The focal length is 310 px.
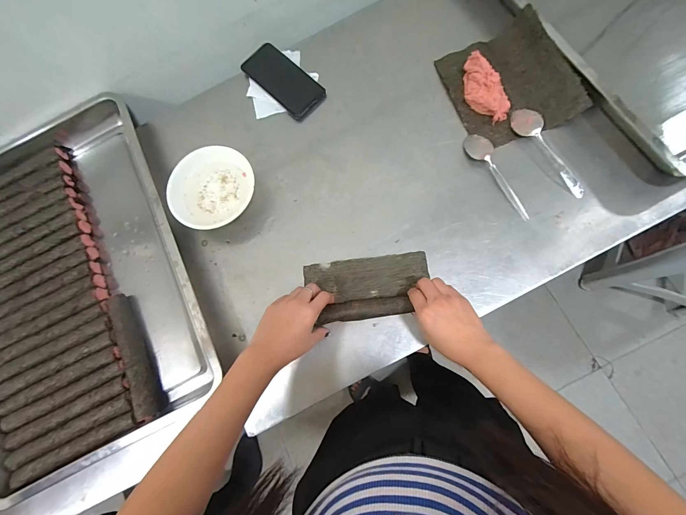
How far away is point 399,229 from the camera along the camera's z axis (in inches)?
19.74

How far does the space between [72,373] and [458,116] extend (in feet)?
2.449

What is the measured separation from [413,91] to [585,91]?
26.2 centimetres

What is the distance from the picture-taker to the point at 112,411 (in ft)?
1.513

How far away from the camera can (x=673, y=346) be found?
1127mm

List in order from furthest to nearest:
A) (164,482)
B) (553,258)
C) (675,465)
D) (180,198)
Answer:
(675,465), (180,198), (553,258), (164,482)

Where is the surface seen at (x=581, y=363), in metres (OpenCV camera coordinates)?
(0.867, 0.386, 1.121)

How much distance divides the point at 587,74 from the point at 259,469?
1428 millimetres

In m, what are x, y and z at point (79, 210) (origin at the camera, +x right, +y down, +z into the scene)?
(-0.470, -0.083, 0.549)

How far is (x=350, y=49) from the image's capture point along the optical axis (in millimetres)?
586

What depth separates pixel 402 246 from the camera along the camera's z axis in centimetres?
49.5

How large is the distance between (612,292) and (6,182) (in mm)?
1756

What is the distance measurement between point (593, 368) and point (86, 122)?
1631 millimetres

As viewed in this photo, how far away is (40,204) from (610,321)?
66.32 inches

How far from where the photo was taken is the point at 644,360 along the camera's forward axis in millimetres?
1127

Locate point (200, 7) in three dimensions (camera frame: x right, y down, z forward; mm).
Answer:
(-242, -425, 525)

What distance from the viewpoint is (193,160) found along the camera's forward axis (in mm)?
520

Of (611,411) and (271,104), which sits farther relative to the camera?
(611,411)

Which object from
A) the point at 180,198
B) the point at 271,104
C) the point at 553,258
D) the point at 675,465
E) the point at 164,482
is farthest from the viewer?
the point at 675,465

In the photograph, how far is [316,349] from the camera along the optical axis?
47.8 cm

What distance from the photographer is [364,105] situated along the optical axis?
559 mm

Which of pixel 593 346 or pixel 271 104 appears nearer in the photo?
pixel 271 104

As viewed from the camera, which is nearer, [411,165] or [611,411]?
[411,165]
